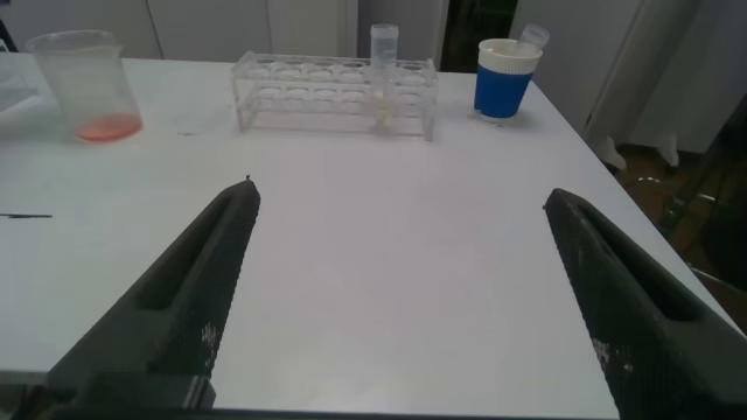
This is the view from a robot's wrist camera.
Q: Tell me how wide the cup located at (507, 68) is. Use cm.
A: I'd estimate 6.3cm.
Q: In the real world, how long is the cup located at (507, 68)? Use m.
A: Somewhere around 0.101m.
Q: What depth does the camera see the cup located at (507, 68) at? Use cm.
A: It's 45.9cm away.
